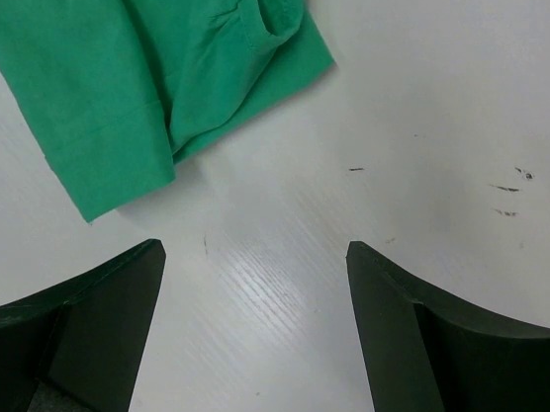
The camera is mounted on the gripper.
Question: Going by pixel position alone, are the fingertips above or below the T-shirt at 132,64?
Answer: below

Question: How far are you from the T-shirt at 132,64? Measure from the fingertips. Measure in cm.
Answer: 11 cm

